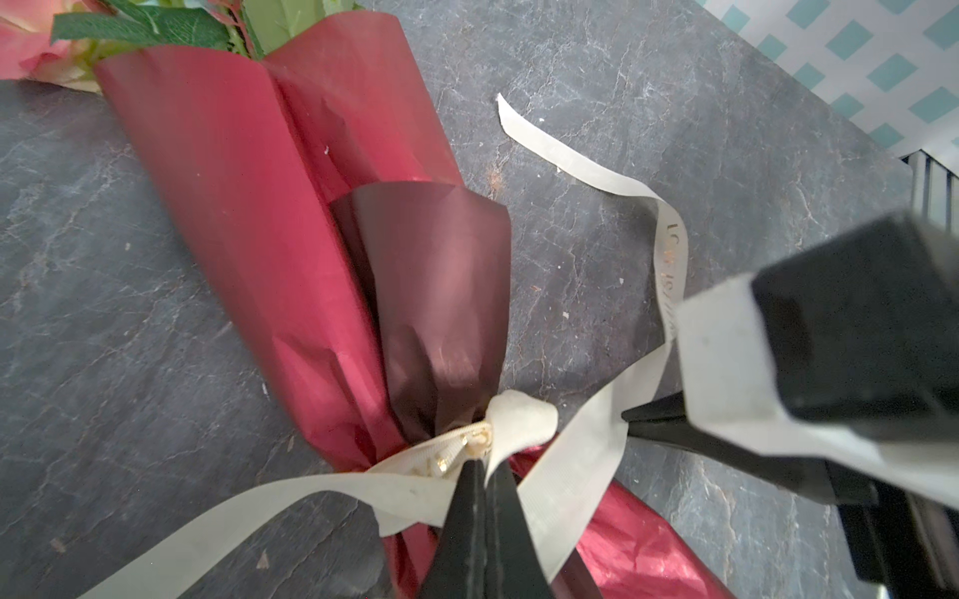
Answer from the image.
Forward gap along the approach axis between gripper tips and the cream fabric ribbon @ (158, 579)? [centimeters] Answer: ~0.9cm
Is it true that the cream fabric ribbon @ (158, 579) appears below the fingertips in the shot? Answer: yes
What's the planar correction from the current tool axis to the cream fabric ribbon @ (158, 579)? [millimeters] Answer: left: 126mm, down: 64mm
